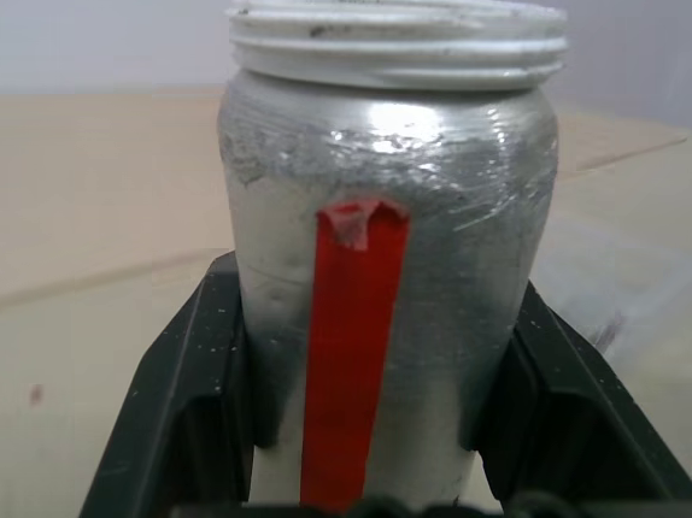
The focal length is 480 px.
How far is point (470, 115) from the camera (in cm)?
5.5
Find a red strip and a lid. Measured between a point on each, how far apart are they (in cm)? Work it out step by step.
Red strip: at (332, 451), depth ≈ 6.4 cm
Lid: at (352, 47), depth ≈ 5.2 cm
Offset across the image ≈ 5.0 cm
Depth offset = 6.4 - 5.2 = 1.2 cm
Total distance = sqrt(offset across the image^2 + depth offset^2) = sqrt(5.0^2 + 1.2^2) = 5.1 cm
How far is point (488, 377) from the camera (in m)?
0.066
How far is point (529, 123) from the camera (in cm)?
5.8
